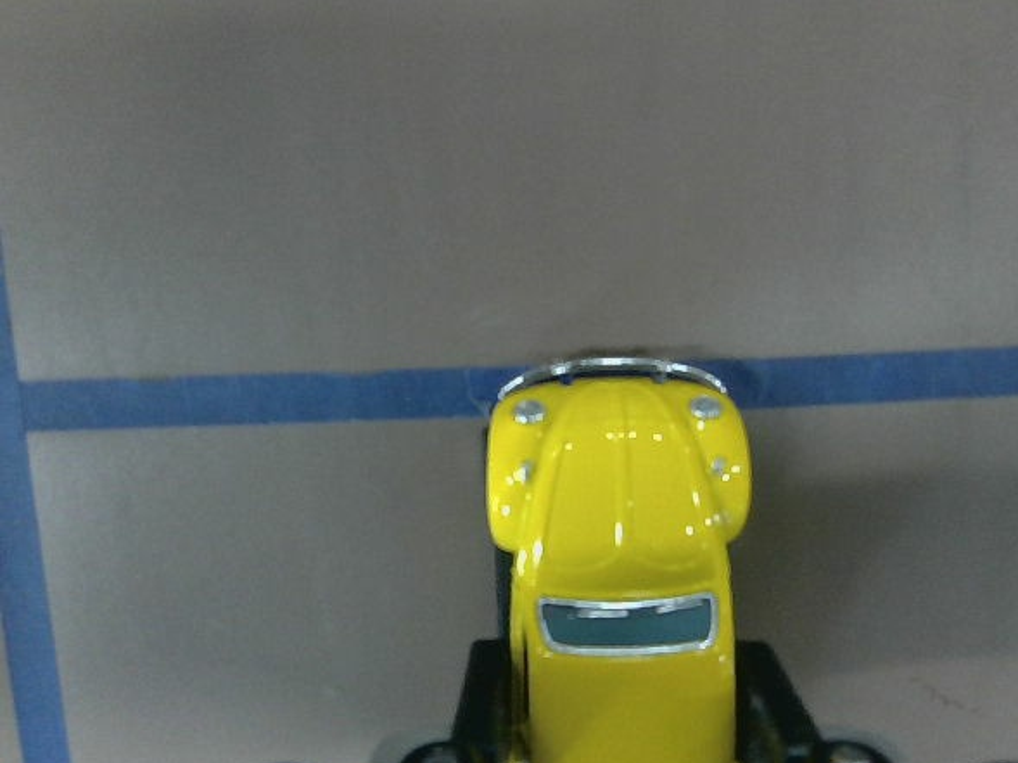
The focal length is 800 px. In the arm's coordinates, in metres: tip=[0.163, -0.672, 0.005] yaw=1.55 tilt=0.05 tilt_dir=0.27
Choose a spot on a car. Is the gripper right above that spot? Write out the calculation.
Car: pixel (623, 518)
Where the gripper would land: (619, 688)
Gap right in the picture ≈ -0.001 m
Gap up in the picture ≈ 0.040 m
Picture right, in the arm's axes = (cos(yaw), sin(yaw)) = (cos(1.55), sin(1.55)) = (0.021, 1.000)
Picture up, in the arm's axes = (-sin(yaw), cos(yaw)) = (-1.000, 0.021)
Move = gap right * picture right + gap up * picture up = -0.001 * (0.021, 1.000) + 0.040 * (-1.000, 0.021) = (-0.040, 0.000) m
New position = tip + move = (0.163, -0.672) + (-0.040, 0.000) = (0.123, -0.672) m
Length of the move = sqrt((-0.040)^2 + 0.000^2) = 0.040 m
Lined up (within 0.02 m)? 0.040 >= 0.02, so no
